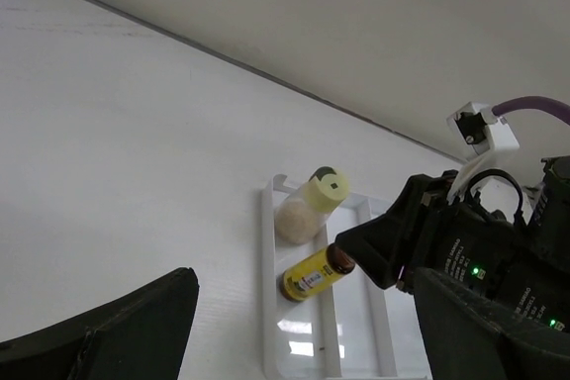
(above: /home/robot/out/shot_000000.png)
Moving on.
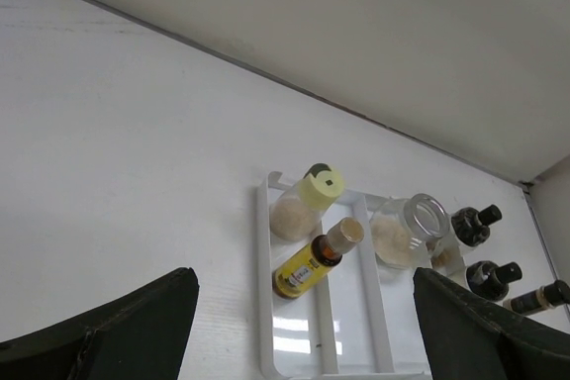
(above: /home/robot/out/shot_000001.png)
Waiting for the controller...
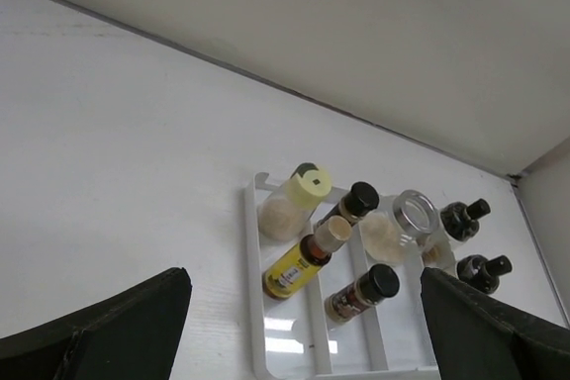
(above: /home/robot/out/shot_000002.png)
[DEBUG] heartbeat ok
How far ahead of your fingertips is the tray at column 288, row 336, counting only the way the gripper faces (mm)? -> Around 110 mm.
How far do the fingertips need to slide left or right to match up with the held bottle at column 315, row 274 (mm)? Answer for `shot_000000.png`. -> 2 mm to the right.
